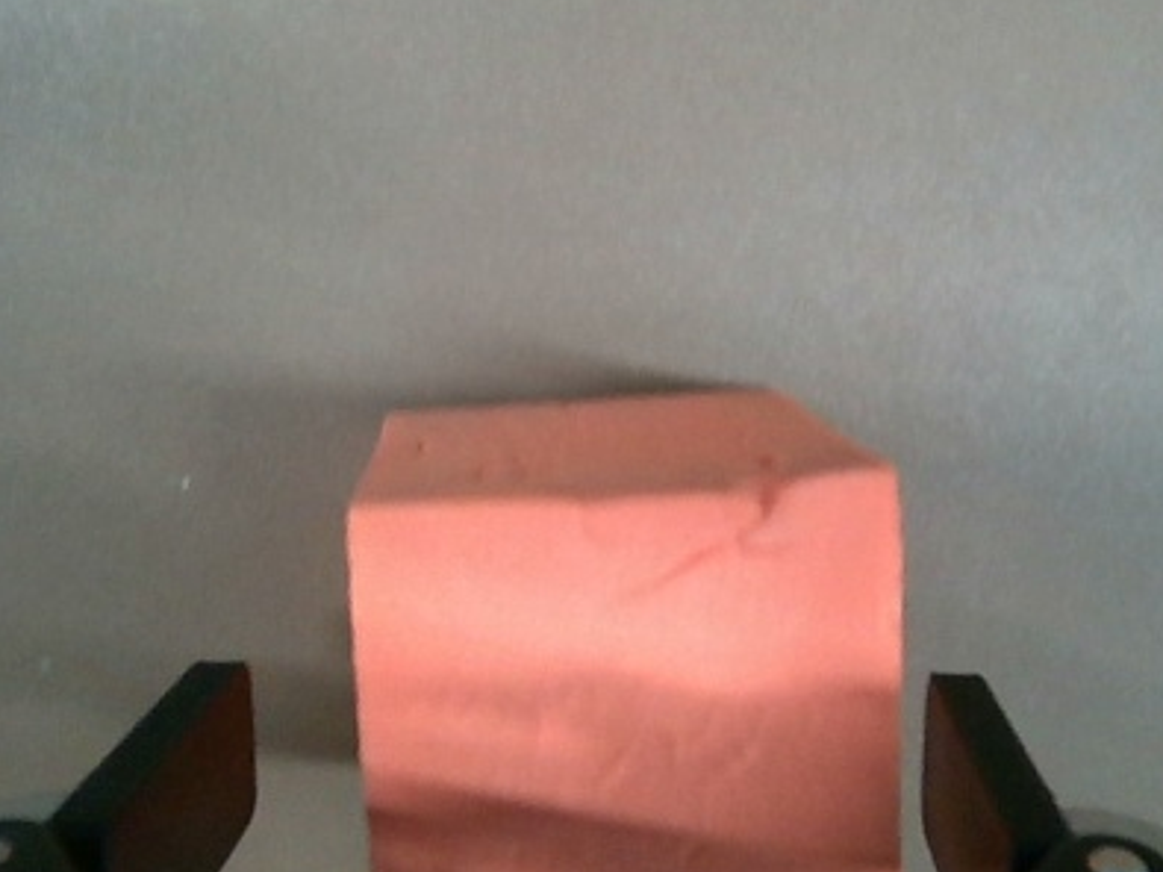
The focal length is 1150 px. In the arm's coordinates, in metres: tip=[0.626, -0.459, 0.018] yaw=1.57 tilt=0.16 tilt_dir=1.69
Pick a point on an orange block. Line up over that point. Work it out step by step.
Orange block: at (631, 693)
Going straight down, the gripper lands at: (591, 738)
Gap right in the picture ≈ 0.002 m
Gap up in the picture ≈ 0.021 m
Picture right, in the arm's axes = (cos(yaw), sin(yaw)) = (cos(1.57), sin(1.57)) = (0.001, 1.000)
Picture up, in the arm's axes = (-sin(yaw), cos(yaw)) = (-1.000, 0.001)
Move = gap right × picture right + gap up × picture up = 0.002 × (0.001, 1.000) + 0.021 × (-1.000, 0.001) = (-0.021, 0.002) m
Goal = tip + move = (0.626, -0.459) + (-0.021, 0.002) = (0.605, -0.457) m
Length of the move = √((-0.021)² + 0.002²) = 0.021 m
Lined up to begin with (within 0.02 m)? 0.021 ≥ 0.02, so no
